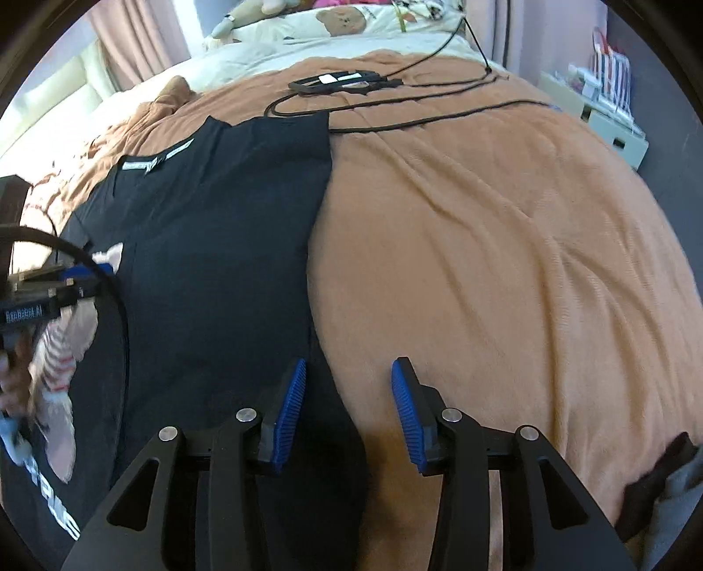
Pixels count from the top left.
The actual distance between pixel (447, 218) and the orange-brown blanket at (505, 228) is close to 0.040 m.
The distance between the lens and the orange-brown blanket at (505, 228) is 0.159 m.
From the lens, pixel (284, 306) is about 0.165 m away.
